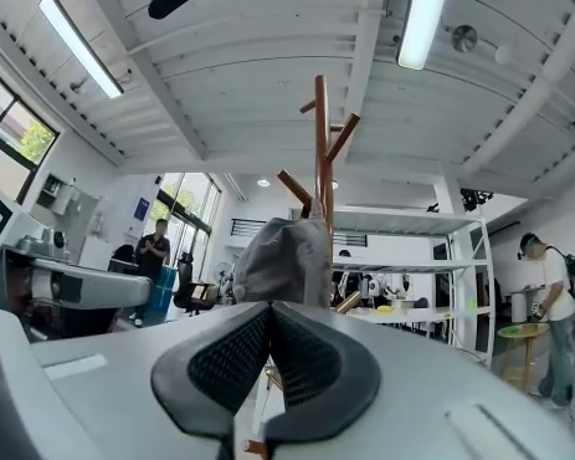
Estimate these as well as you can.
In the comparison between the spot at (416, 65) and the cap at (287, 259), the closer to the camera is the cap at (287, 259).
The spot at (245, 37) sits 1.029 m from the camera.
The range from the camera to the spot at (405, 161) is 2.250 m.
In camera coordinates, the spot at (148, 54) has a depth of 1.030 m.
Taking depth into account, the spot at (321, 197) and the spot at (162, 193) are 4.877 m apart.
